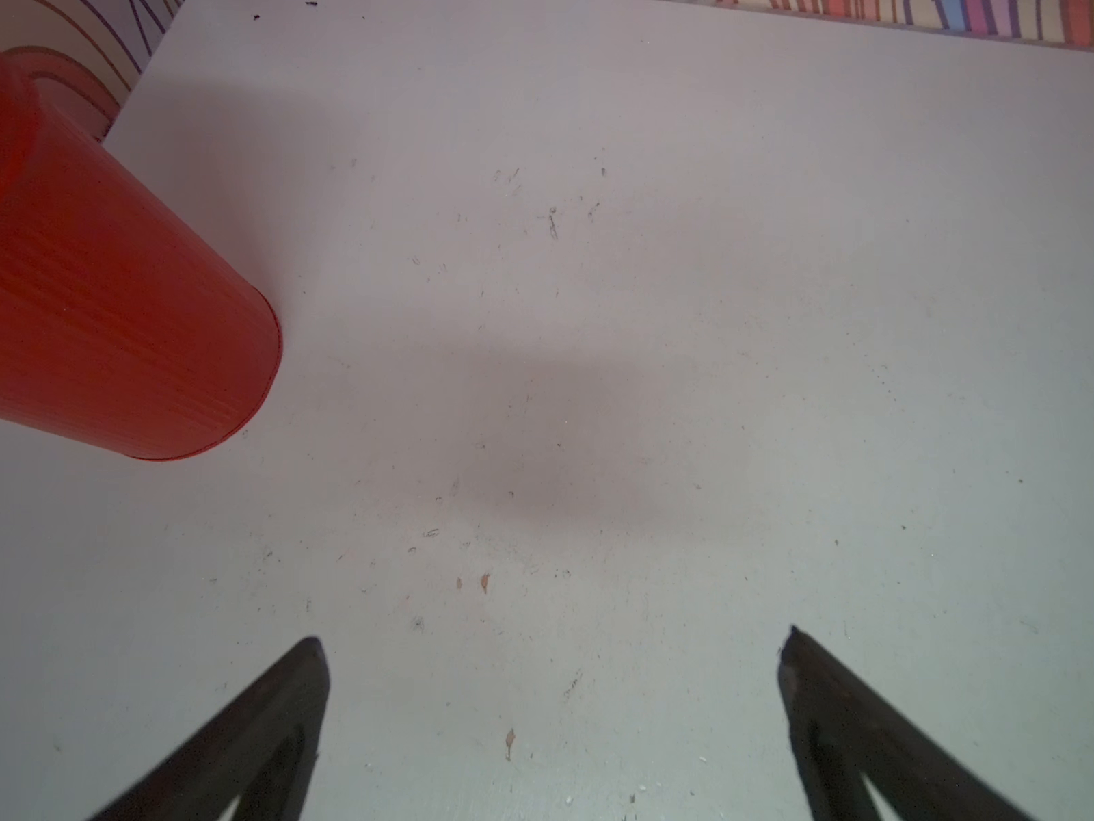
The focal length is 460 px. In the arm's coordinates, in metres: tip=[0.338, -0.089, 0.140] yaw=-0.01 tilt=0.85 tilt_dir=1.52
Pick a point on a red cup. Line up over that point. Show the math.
Red cup: at (74, 320)
Spot straight below the gripper: (533, 627)
Error right in the image ≈ -0.158 m
Error up in the image ≈ 0.094 m
Image right, in the arm's axes = (cos(yaw), sin(yaw)) = (cos(-0.01), sin(-0.01)) = (1.000, -0.010)
Image up, in the arm's axes = (-sin(yaw), cos(yaw)) = (0.010, 1.000)
Move = error right × image right + error up × image up = -0.158 × (1.000, -0.010) + 0.094 × (0.010, 1.000) = (-0.157, 0.096) m
Goal = tip + move = (0.338, -0.089) + (-0.157, 0.096) = (0.181, 0.007) m
Distance to move = √((-0.157)² + 0.096²) = 0.184 m
Lined up before moving (within 0.02 m)? 0.184 ≥ 0.02, so no
